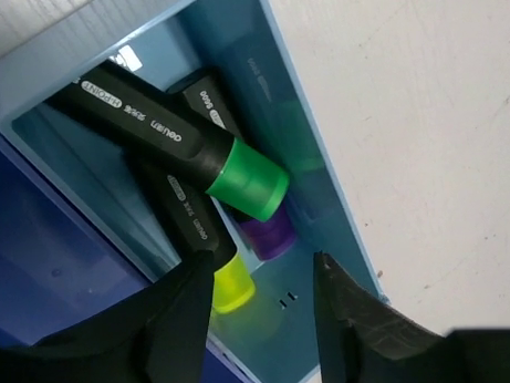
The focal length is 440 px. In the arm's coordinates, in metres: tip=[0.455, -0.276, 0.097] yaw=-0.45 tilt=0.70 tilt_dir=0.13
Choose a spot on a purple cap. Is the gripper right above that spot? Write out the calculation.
Purple cap: at (269, 238)
Going straight down, the gripper lands at: (186, 192)
Gap right in the picture ~ 0.042 m
Gap up in the picture ~ -0.039 m
Picture right, in the arm's axes = (cos(yaw), sin(yaw)) = (cos(-0.45), sin(-0.45)) = (0.900, -0.435)
Picture up, in the arm's axes = (-sin(yaw), cos(yaw)) = (0.435, 0.900)
Move = gap right * picture right + gap up * picture up = 0.042 * (0.900, -0.435) + (-0.039) * (0.435, 0.900) = (0.021, -0.053) m
Target = tip + move = (0.455, -0.276) + (0.021, -0.053) = (0.476, -0.329) m
Length of the move = sqrt(0.021**2 + (-0.053)**2) = 0.057 m
Lined up (within 0.02 m)? 0.057 >= 0.02, so no
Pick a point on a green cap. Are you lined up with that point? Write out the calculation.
Green cap: at (252, 183)
Going straight down, the gripper lands at: (186, 192)
Gap right in the picture ~ 0.022 m
Gap up in the picture ~ 0.007 m
Picture right, in the arm's axes = (cos(yaw), sin(yaw)) = (cos(-0.45), sin(-0.45)) = (0.900, -0.435)
Picture up, in the arm's axes = (-sin(yaw), cos(yaw)) = (0.435, 0.900)
Move = gap right * picture right + gap up * picture up = 0.022 * (0.900, -0.435) + 0.007 * (0.435, 0.900) = (0.023, -0.003) m
Target = tip + move = (0.455, -0.276) + (0.023, -0.003) = (0.478, -0.279) m
Length of the move = sqrt(0.023**2 + (-0.003)**2) = 0.023 m
Lined up (within 0.02 m)? 0.023 >= 0.02, so no
